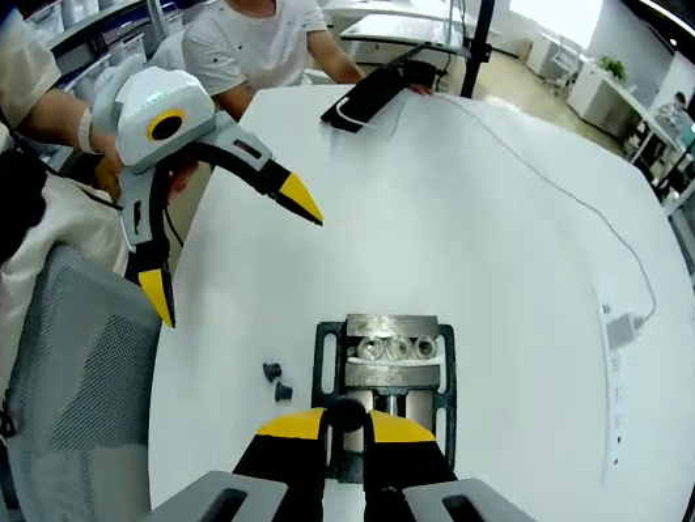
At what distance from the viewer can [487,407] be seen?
225 mm

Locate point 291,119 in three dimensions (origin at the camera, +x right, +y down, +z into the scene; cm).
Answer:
(-9.9, -25.6, 44.7)

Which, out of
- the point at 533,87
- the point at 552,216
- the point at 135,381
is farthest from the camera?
the point at 533,87

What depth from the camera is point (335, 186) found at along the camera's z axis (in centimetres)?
36.0

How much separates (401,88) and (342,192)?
34.7 centimetres

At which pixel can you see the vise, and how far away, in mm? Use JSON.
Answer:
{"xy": [329, 368], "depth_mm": 246}

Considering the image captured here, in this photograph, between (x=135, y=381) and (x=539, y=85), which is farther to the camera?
(x=539, y=85)

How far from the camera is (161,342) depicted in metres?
0.253

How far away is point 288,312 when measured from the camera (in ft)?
0.900

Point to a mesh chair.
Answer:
[75,378]

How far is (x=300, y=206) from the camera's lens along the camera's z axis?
0.719 feet

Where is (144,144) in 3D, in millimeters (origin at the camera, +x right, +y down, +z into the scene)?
(-132, -80, 135)

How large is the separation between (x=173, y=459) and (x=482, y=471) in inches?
12.48

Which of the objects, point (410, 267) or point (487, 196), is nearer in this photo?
point (410, 267)

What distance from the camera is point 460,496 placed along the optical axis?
1.70 inches

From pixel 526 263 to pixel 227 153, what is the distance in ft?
1.171

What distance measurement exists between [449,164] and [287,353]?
35.0 cm

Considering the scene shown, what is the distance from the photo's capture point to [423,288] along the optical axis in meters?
0.289

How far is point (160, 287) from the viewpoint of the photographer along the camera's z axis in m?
0.176
